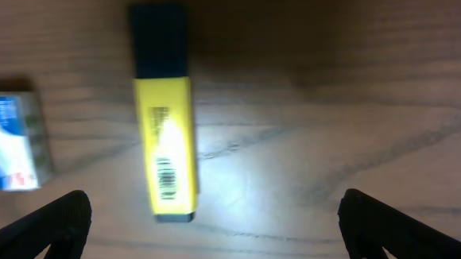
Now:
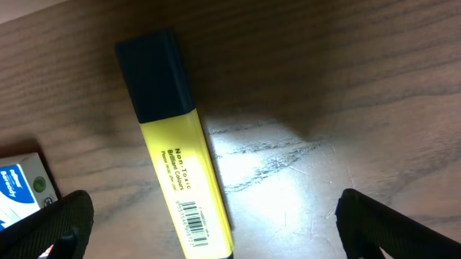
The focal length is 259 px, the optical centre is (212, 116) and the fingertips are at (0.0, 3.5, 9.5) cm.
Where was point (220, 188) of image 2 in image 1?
[194, 152]
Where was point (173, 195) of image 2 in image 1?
[153, 148]
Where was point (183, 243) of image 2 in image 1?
[153, 194]
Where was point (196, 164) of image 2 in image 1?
[179, 126]
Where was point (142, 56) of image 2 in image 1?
[151, 20]
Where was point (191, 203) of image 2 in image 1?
[168, 159]
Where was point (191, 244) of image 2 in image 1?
[160, 196]
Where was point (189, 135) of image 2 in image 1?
[178, 98]
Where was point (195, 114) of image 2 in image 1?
[187, 80]
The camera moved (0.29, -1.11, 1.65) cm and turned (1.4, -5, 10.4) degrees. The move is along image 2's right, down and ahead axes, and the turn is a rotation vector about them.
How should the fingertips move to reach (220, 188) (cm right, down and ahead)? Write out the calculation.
In image 1: (194, 152)
Lens distortion: small
Without the rotation = (194, 152) rotated by (-1.4, 5, -10.4) degrees = (224, 159)
Parallax in y = 159 - 188 = -29 px
Pixels from centre = 159 - 116 = 43 px
Depth = (focal length × move down - pixels from centre × move ahead) / parallax = (259 × (-1.11) - 43 × 1.65) / (-29) = (-287.49 - 70.95) / (-29) = -358.44 / (-29) = 12.4 cm
Right of the camera = (x - centre x) × depth / focal length = (220 - 212) × 12.4 / 259 = 0.4 cm
Down from the camera = (y - centre y) × depth / focal length = (188 - 116) × 12.4 / 259 = 3.4 cm
Offset = (right, down, depth) - fingertips = (0.4, 3.4, 12.4) - (0.0, 3.5, 9.5) = (0.4, -0.1, 2.9) cm
Would closing now pinch that exact spot? no
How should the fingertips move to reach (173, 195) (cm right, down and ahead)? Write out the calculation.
In image 1: (153, 148)
Lens distortion: small
Without the rotation = (153, 148) rotated by (-1.4, 5, -10.4) degrees = (183, 162)
Parallax in y = 162 - 195 = -33 px
Pixels from centre = 162 - 116 = 46 px
Depth = (focal length × move down - pixels from centre × move ahead) / parallax = (259 × (-1.11) - 46 × 1.65) / (-33) = (-287.49 - 75.9) / (-33) = -363.39 / (-33) = 11.0 cm
Right of the camera = (x - centre x) × depth / focal length = (173 - 212) × 11.0 / 259 = -1.7 cm
Down from the camera = (y - centre y) × depth / focal length = (195 - 116) × 11.0 / 259 = 3.4 cm
Offset = (right, down, depth) - fingertips = (-1.7, 3.4, 11.0) - (0.0, 3.5, 9.5) = (-1.7, -0.1, 1.5) cm
Would closing now pinch that exact spot? maybe
